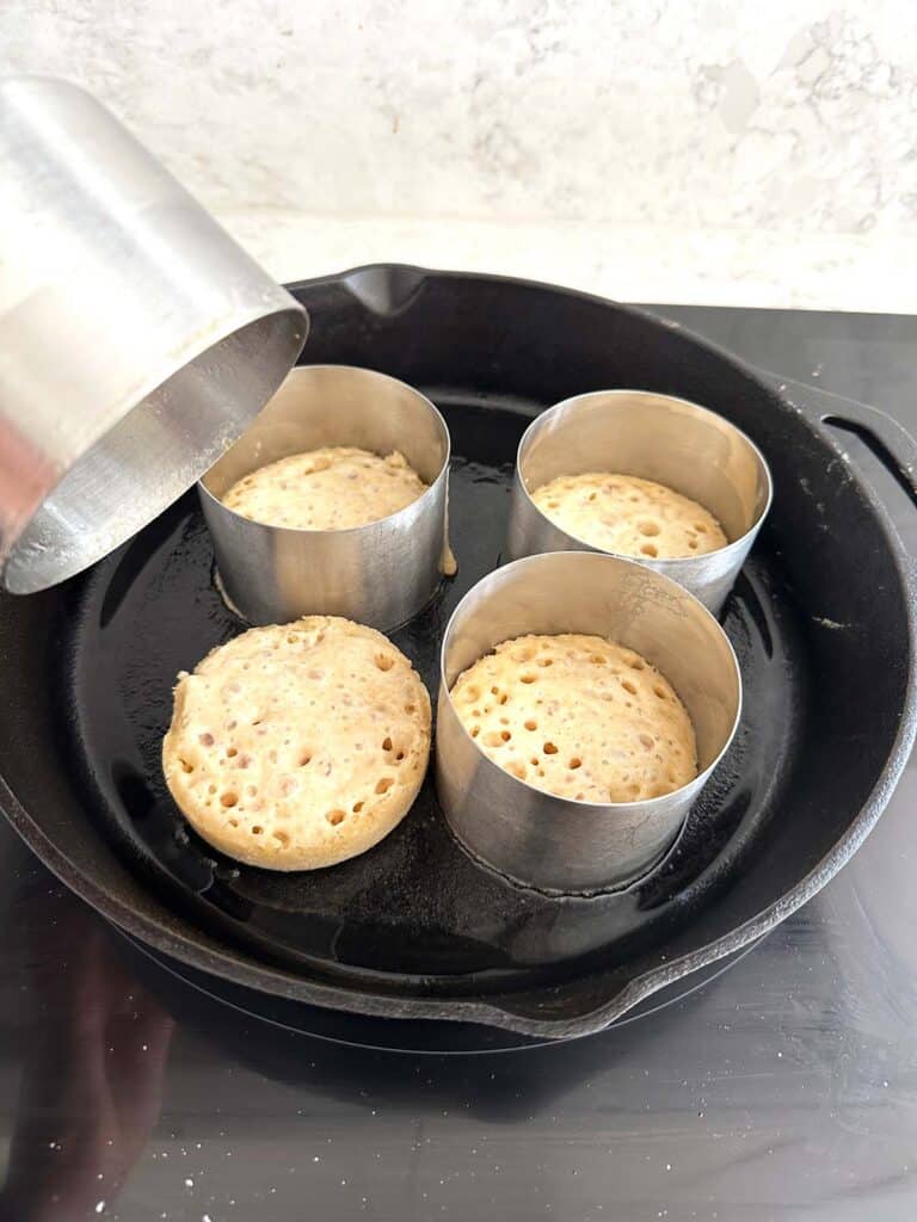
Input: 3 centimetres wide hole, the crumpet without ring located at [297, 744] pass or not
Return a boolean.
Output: false
